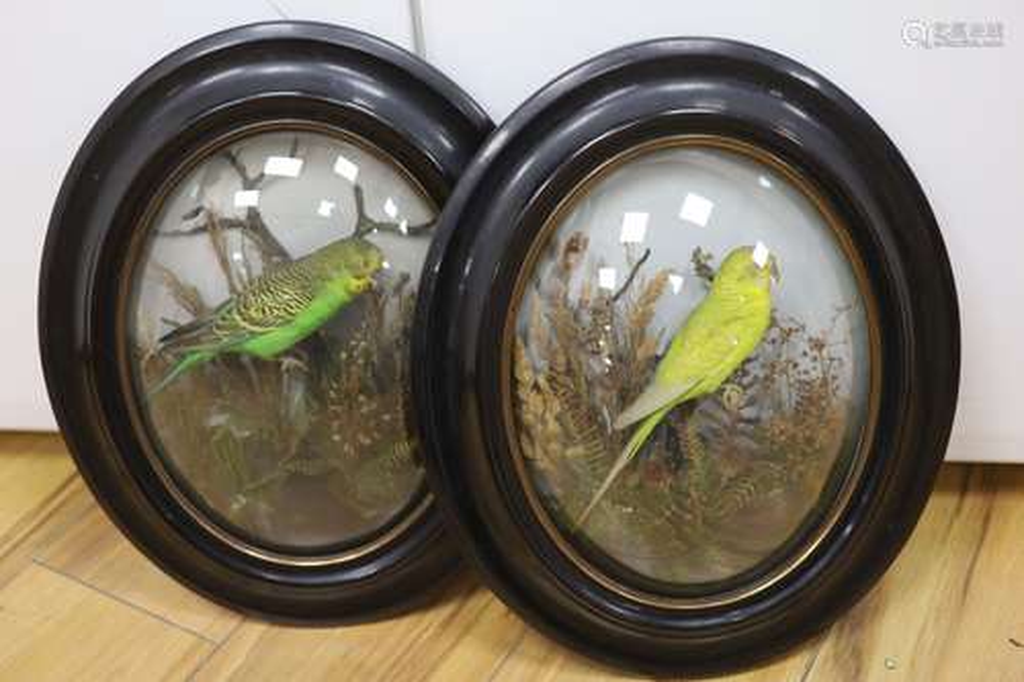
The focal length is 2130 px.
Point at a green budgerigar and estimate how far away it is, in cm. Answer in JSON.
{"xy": [703, 349], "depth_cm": 116.1}
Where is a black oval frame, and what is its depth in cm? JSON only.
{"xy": [482, 310], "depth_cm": 115.1}
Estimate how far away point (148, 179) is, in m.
1.196
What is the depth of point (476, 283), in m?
1.151
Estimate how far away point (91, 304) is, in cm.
121.1
